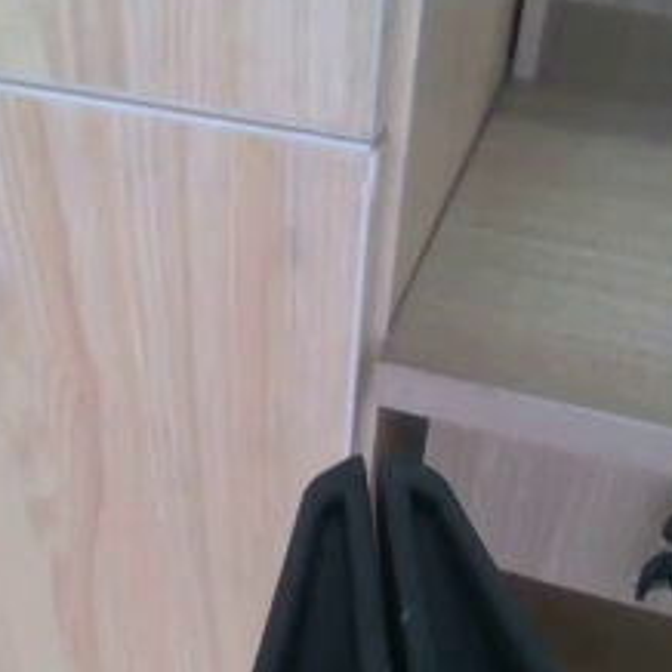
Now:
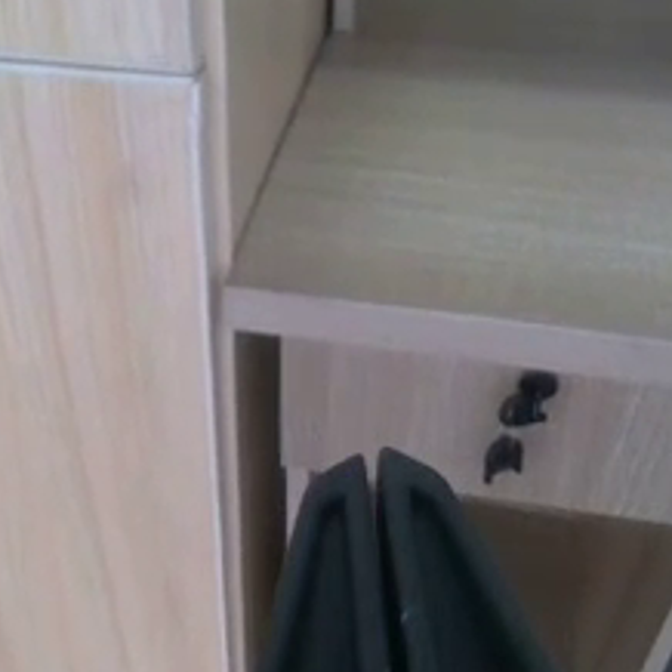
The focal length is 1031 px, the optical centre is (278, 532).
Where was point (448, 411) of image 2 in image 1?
[604, 517]
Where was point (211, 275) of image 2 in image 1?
[363, 349]
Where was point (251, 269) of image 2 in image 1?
[405, 343]
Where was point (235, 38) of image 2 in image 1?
[422, 103]
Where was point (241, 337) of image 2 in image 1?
[387, 414]
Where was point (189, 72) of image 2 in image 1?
[369, 139]
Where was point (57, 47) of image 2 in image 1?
[229, 102]
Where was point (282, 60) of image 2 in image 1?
[462, 116]
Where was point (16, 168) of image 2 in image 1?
[170, 219]
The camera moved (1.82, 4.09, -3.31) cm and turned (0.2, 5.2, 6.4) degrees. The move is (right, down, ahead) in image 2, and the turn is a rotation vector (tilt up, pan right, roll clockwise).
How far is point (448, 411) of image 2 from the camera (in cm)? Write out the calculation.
Same point in image 1: (604, 517)
Lens distortion: small
Without the rotation = (604, 517) rotated by (-0.2, -5.2, -6.4) degrees = (500, 491)
Disparity in y = 491 − 411 = 80 px
Pixels from centre = 491 − 532 = -41 px
Depth = (focal length × move down − pixels from centre × move ahead) ÷ disparity = (1031 × 4.09 − (-41) × (-3.31)) ÷ 80 = (4216.79 − 135.71) ÷ 80 = 4081.08 ÷ 80 = 51.0 cm
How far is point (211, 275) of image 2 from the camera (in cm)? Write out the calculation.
Same point in image 1: (363, 349)
Lens distortion: small
Without the rotation = (363, 349) rotated by (-0.2, -5.2, -6.4) degrees = (249, 350)
Disparity in y = 350 − 275 = 75 px
Pixels from centre = 350 − 532 = -182 px
Depth = (focal length × move down − pixels from centre × move ahead) ÷ disparity = (1031 × 4.09 − (-182) × (-3.31)) ÷ 75 = (4216.79 − 602.42) ÷ 75 = 3614.37 ÷ 75 = 48.2 cm
